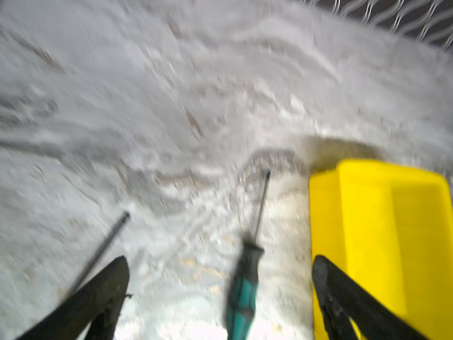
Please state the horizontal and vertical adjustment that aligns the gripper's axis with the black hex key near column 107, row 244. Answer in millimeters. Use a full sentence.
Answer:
It's 139 millimeters left and 98 millimeters down in the gripper's frame.
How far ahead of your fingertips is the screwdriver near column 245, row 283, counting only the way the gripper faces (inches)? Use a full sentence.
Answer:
For the fingertips to be even with the screwdriver near column 245, row 283, the arm must advance 3.3 inches.
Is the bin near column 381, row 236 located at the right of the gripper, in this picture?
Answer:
Yes.
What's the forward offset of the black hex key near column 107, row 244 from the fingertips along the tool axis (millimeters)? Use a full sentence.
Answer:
Depth-wise, along the approach, the black hex key near column 107, row 244 lies in front of the fingers by 106 millimeters.
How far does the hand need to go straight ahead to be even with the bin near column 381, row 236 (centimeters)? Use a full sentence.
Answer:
Ignoring sideways offset, the bin near column 381, row 236 is ahead of the fingertips along the approach axis by 16.3 centimeters.
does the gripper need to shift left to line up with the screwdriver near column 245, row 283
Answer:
No.
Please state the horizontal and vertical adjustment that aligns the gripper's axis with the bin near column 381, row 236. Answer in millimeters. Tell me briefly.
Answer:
Go 261 millimeters right and 151 millimeters down.
